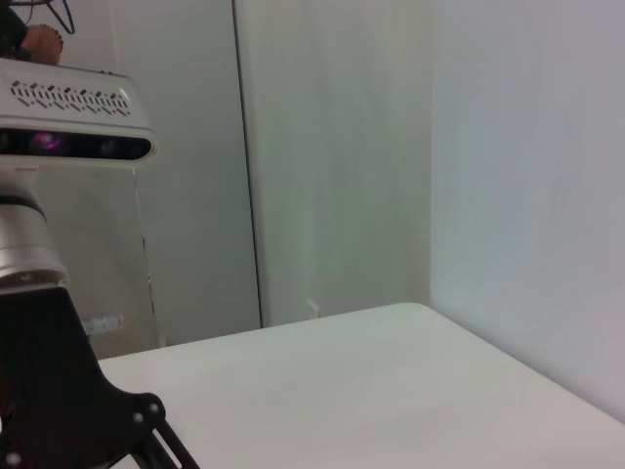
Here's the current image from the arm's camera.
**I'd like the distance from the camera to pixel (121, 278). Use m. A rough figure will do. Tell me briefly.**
Its depth is about 2.17 m.

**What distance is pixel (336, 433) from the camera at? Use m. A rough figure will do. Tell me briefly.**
Estimated at 0.55 m.

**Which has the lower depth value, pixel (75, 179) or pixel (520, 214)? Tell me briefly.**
That would be pixel (520, 214).

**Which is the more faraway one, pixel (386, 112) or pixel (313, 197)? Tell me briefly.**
That would be pixel (313, 197).

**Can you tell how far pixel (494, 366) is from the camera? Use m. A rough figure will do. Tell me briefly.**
Looks like 0.66 m.

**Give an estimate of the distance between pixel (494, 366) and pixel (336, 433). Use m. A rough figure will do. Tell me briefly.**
Roughly 0.22 m in a straight line.

